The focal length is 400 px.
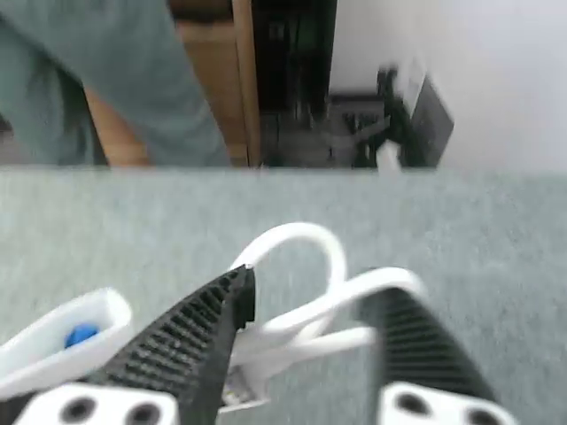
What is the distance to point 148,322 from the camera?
0.37 metres

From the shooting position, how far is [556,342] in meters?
0.35

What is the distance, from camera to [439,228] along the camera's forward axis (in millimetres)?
429

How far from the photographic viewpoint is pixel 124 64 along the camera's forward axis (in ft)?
2.08

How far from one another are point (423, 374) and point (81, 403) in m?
0.07

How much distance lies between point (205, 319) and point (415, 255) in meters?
0.34

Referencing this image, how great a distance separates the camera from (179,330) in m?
0.10

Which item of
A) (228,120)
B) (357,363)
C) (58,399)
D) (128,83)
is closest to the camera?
(58,399)

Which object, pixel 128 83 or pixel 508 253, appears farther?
pixel 128 83

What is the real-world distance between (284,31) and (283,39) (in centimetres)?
2.7

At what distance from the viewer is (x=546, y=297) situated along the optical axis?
37.7 cm

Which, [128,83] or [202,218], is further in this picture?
[128,83]

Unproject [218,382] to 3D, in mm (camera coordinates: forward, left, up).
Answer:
(96, 14, -41)

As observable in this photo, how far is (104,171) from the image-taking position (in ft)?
1.62

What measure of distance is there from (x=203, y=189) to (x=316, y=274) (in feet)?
0.56

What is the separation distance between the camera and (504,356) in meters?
0.34

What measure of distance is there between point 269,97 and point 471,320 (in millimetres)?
1275

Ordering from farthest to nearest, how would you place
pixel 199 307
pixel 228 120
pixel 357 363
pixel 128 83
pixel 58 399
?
pixel 228 120
pixel 128 83
pixel 357 363
pixel 199 307
pixel 58 399

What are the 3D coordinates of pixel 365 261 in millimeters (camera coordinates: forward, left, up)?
(405, -88, -54)

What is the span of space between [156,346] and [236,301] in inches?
1.24

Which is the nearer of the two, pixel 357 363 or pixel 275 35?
pixel 357 363

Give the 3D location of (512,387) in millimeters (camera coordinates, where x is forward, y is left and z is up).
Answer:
(328, -191, -147)

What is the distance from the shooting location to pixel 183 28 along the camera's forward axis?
914mm
